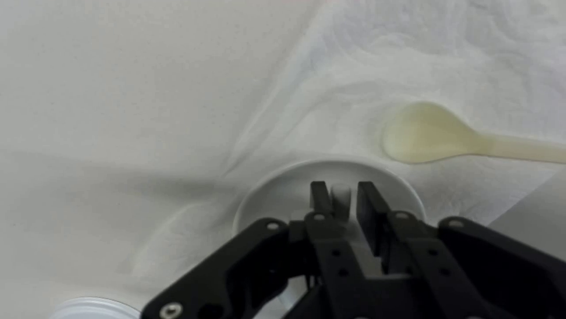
- camera to the saucer @ column 276, row 197 distance pls
[centimetres] Roughly is fine.
- 21 centimeters.
- camera to the cup handle @ column 340, row 201 distance pls
[centimetres] Roughly is fine.
- 19 centimeters.
- camera to the point at column 391, row 112 distance pls
[centimetres] Roughly is fine.
- 18 centimeters.
- camera to the point at column 298, row 57 distance pls
[centimetres] Roughly is fine.
- 17 centimeters.
- camera to the point at column 391, row 294 distance pls
[centimetres] Roughly is fine.
- 9 centimeters.
- camera to the point at column 472, row 182 distance pls
[centimetres] Roughly is fine.
- 20 centimeters.
